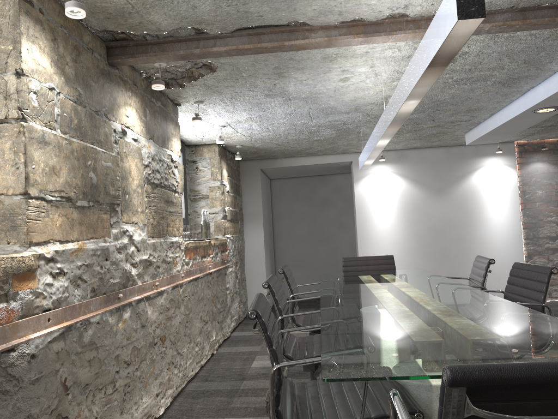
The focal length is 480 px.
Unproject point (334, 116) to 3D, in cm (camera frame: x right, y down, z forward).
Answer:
(51, -86, 449)

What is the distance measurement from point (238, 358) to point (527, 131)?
170 inches

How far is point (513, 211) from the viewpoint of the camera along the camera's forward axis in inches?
255

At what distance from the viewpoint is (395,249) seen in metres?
6.59

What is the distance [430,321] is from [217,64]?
195cm

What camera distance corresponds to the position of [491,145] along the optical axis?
6.54m

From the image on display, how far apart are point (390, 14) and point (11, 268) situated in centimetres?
204

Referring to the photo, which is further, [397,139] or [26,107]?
[397,139]

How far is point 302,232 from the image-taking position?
807 centimetres

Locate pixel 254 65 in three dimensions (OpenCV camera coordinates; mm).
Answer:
(-152, -901, 3031)

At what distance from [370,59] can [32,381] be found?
2.50m

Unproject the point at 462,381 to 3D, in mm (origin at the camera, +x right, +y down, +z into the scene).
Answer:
(327, 305, 861)

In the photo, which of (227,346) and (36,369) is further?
(227,346)

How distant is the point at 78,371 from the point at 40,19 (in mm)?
1452

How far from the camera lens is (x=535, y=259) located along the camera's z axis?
6100 mm

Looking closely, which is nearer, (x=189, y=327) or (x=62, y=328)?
(x=62, y=328)

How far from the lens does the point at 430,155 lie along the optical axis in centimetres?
661

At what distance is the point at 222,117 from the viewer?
14.1ft

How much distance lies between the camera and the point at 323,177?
26.5ft

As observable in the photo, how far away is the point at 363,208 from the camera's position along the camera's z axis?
6.65 meters

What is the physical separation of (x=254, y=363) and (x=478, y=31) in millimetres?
3028

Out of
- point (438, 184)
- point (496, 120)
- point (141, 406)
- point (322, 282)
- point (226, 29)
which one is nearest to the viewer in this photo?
point (226, 29)

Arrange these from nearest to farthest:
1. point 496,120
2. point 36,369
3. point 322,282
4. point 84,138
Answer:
point 36,369 < point 84,138 < point 322,282 < point 496,120
